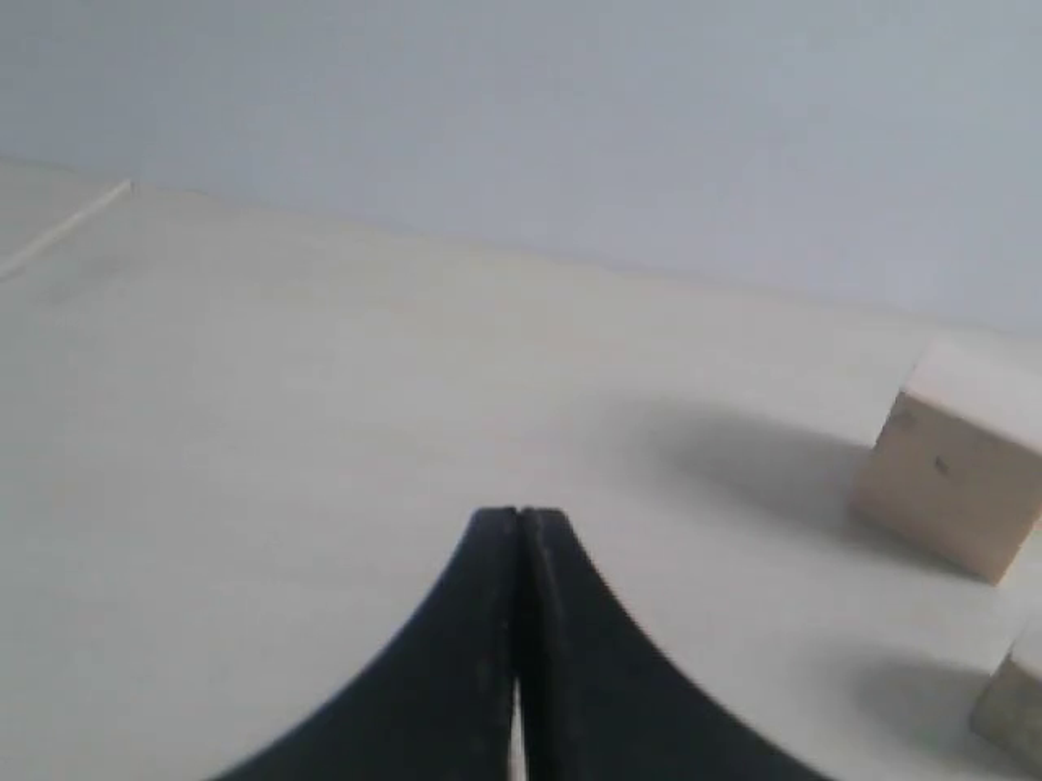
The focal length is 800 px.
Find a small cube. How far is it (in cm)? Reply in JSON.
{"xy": [950, 479], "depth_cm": 41.5}
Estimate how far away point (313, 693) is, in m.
0.312
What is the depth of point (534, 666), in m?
0.089
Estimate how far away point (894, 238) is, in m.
0.645
